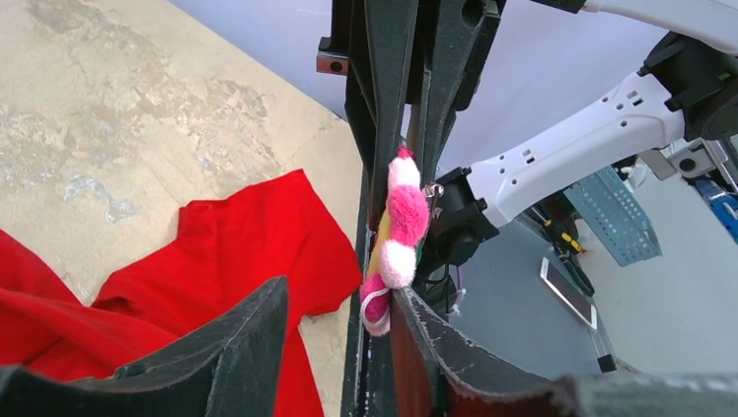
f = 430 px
Is the brooch @ x=405, y=226 or the cloth @ x=232, y=245 the nearer one?
=> The closer one is the brooch.
the camera and the spot at pixel x=183, y=345 more than 0.039 m apart? Reply YES or NO.
=> YES
is the spot at pixel x=697, y=288 behind the spot at pixel x=226, y=376 depth-wise
Reply YES or NO.
=> YES
Is the spot at pixel x=29, y=397 further away from the camera than the spot at pixel x=232, y=349? Reply YES or NO.
=> NO
What is the distance between the camera and the spot at pixel x=243, y=58 (m)?
=> Approximately 0.619 m.
How far is it from the brooch @ x=405, y=226 over to the cloth @ x=232, y=245 (m)?
=> roughly 0.316 m
Depth of the spot at pixel x=226, y=379 from the viewer (m)?
=> It's roughly 0.080 m from the lens.
Determine the distance from the spot at pixel x=232, y=349 to the spot at pixel x=226, y=376. Use m.
=> Close to 0.006 m.
